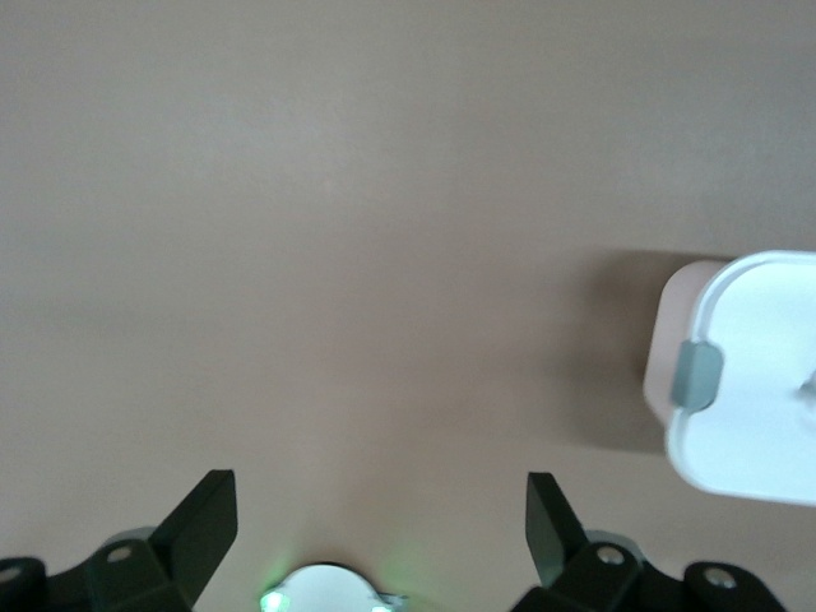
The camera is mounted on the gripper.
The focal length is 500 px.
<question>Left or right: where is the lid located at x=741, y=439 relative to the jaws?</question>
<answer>right</answer>
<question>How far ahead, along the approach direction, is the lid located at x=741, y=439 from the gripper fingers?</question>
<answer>11.5 inches</answer>
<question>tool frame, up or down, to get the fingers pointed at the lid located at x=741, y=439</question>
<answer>down</answer>
